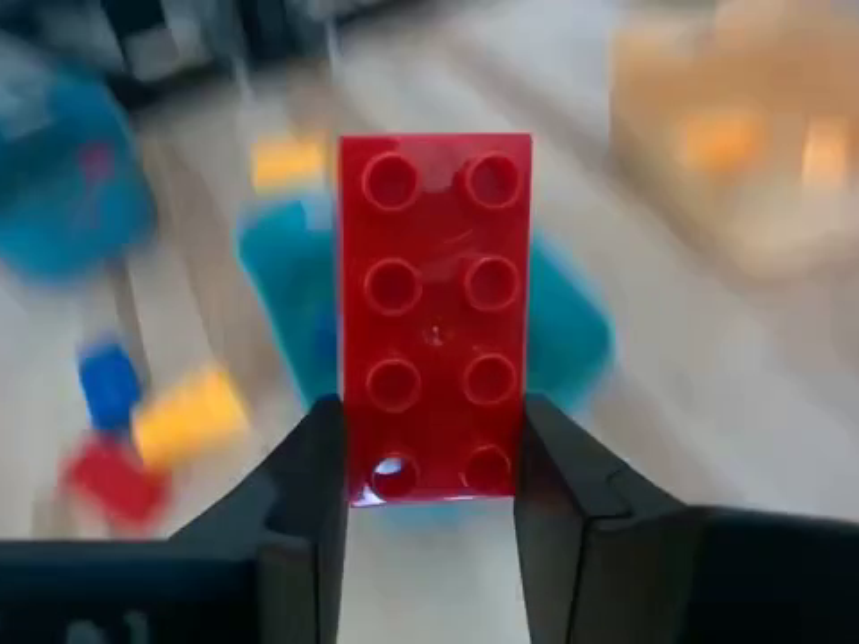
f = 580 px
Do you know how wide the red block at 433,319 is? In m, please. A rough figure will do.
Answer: 0.03m.
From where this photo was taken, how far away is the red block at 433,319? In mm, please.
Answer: 94mm.
